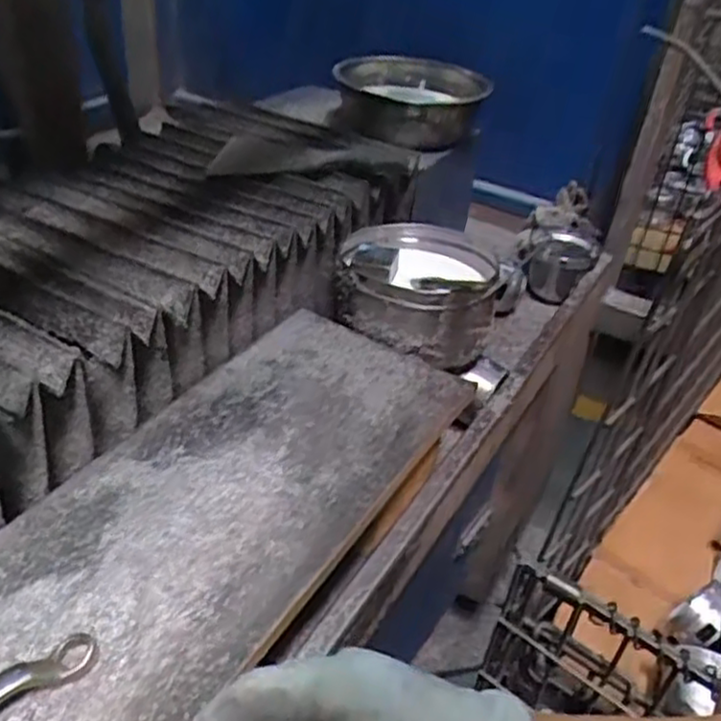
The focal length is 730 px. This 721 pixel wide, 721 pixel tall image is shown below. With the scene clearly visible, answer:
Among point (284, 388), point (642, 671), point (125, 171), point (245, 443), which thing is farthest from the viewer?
point (642, 671)

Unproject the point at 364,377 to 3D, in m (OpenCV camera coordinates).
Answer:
(0.004, 0.014, 0.629)

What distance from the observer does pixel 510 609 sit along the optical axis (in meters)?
0.783

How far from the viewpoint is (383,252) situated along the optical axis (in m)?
0.703

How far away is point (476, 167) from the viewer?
3.394 feet

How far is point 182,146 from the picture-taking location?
2.499 feet

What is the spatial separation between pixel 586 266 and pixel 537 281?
65 millimetres

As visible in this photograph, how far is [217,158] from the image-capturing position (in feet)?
2.433

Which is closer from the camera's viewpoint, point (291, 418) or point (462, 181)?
point (291, 418)

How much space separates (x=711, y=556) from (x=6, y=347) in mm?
920

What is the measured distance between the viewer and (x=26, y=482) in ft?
1.572

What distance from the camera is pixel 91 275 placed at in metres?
0.547

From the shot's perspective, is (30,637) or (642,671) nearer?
(30,637)

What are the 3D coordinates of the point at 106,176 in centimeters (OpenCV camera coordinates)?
(-24.1, -17.4, 69.3)

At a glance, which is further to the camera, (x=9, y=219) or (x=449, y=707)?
(x=9, y=219)

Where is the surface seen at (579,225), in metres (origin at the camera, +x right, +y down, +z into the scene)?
(0.309, -0.190, 1.028)

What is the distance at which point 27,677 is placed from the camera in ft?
1.210

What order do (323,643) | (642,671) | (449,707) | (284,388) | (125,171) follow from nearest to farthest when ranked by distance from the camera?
(449,707), (323,643), (284,388), (125,171), (642,671)

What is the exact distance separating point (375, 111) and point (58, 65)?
15.83 inches

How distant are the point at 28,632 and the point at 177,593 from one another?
8.2 centimetres

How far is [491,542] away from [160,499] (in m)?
0.683

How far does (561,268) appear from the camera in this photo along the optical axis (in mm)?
915

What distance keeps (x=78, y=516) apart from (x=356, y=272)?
1.026ft
